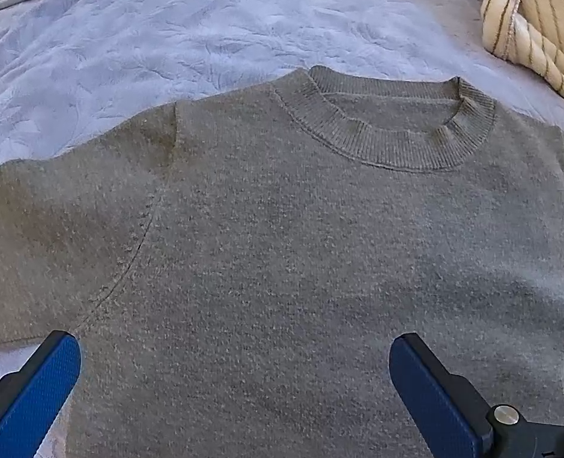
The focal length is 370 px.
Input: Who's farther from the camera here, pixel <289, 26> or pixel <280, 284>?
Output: Pixel <289, 26>.
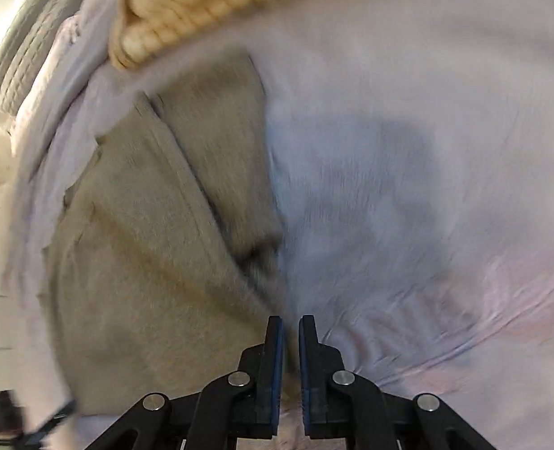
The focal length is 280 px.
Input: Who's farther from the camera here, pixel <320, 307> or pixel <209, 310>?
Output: Pixel <209, 310>.
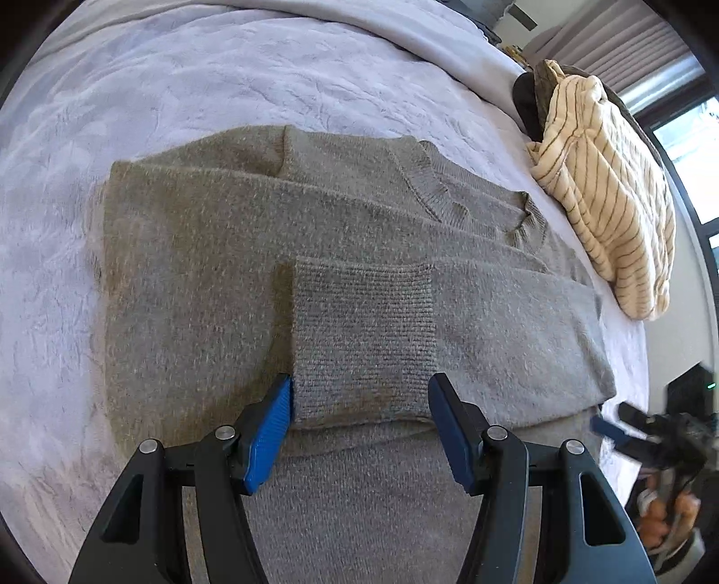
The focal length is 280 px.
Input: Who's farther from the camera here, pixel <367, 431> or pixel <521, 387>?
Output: Pixel <521, 387>.
